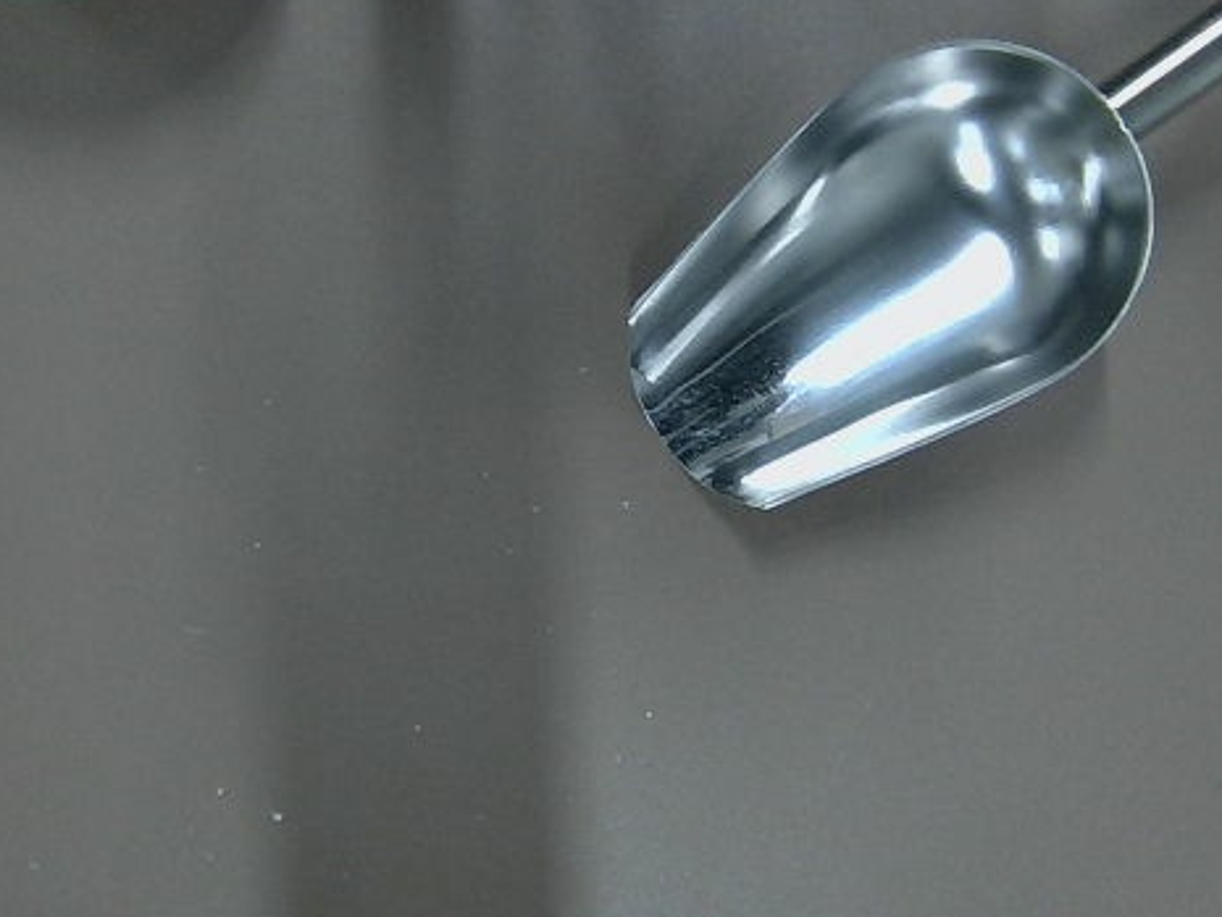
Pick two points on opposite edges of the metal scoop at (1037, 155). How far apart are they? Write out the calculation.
True size ~ 8.1 cm
Edges: (980, 42), (1119, 319)
Size in the image = sqrt((1119 - 980)**2 + (319 - 42)**2) = 310 px
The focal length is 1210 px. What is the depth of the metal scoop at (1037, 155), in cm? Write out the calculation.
Depth = focal length * true size / size in the image = 1210 * 8.1 / 310 = 31.6 cm
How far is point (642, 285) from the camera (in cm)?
36.8
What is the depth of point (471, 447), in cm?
37.0
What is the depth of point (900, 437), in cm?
34.5
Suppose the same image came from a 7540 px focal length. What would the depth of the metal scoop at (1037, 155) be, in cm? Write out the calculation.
Depth = focal length * true size / size in the image = 7540 * 8.1 / 310 = 197.0 cm
